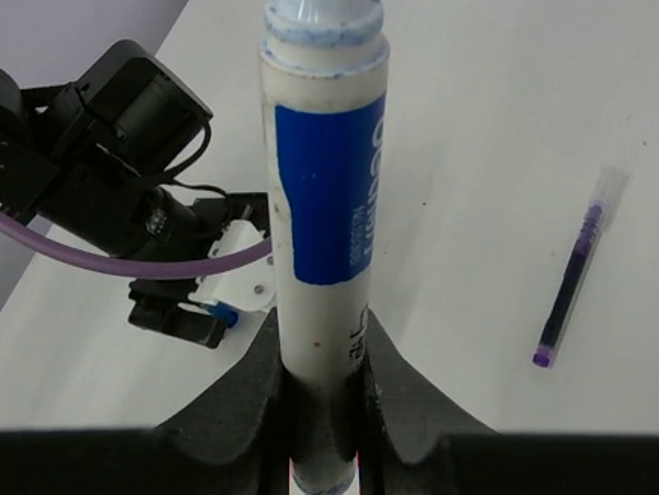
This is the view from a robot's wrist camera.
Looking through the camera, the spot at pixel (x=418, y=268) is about 440 millimetres away.
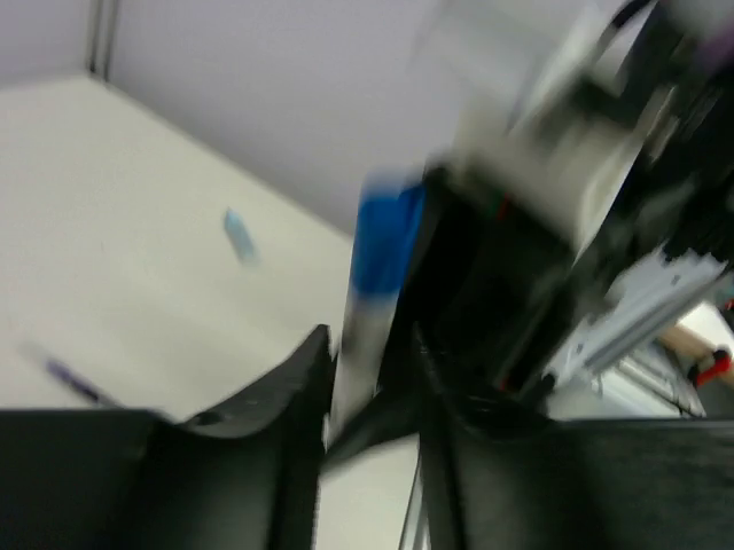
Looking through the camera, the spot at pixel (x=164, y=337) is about 455 millimetres away.
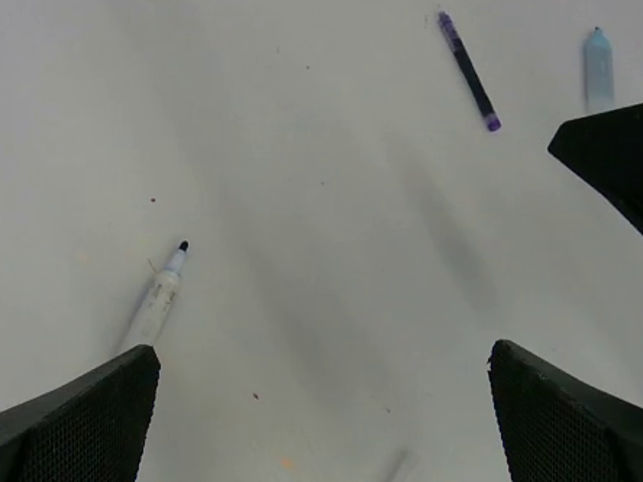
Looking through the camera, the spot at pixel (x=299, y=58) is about 435 millimetres away.
